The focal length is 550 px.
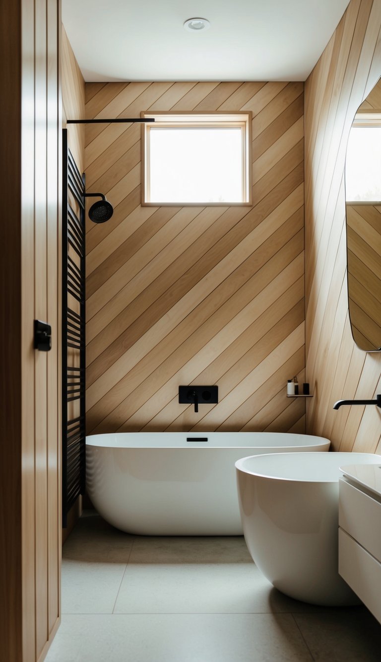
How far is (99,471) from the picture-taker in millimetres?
3006

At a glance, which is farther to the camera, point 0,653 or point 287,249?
point 287,249

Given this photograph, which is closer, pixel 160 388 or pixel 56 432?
pixel 56 432

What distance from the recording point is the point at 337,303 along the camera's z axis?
308 cm

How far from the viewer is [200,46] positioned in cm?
331

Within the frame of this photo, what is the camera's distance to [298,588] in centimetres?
214

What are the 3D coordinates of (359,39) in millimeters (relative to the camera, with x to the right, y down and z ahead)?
(849, -1459, 2738)

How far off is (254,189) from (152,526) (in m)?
2.28

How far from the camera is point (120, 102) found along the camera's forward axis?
12.4 feet

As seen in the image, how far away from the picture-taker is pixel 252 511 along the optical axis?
7.16 feet

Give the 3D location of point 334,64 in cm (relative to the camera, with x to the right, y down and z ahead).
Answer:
(83, -154, 315)

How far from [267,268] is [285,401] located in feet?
2.99

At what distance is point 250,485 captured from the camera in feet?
7.19

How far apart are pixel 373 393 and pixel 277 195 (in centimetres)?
176

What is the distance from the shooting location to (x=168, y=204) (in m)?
3.74

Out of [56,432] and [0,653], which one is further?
[56,432]

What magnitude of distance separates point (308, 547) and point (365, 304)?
114 cm

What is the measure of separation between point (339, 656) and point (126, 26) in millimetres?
3221

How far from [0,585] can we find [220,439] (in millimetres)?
2250

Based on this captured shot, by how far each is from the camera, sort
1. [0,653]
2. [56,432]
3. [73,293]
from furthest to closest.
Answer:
[73,293], [56,432], [0,653]

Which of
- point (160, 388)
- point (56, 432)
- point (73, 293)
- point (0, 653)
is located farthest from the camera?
point (160, 388)

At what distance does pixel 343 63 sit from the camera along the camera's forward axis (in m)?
2.99

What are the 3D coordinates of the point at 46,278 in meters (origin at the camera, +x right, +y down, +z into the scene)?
(-0.48, -0.18, 1.83)
